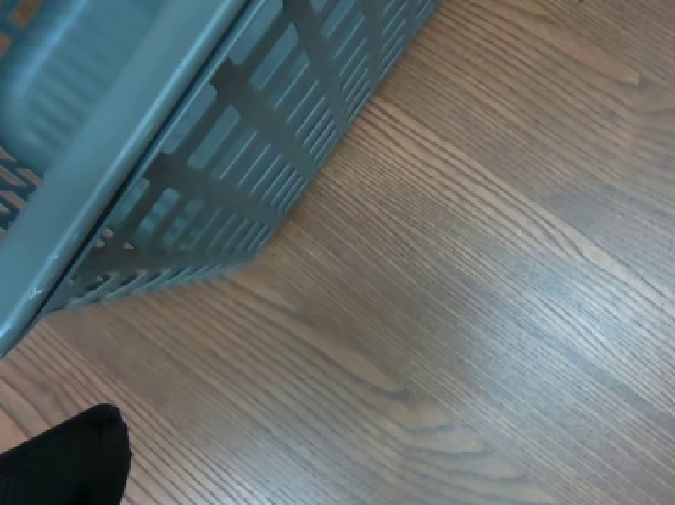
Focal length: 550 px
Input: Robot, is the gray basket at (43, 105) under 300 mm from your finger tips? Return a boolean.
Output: false
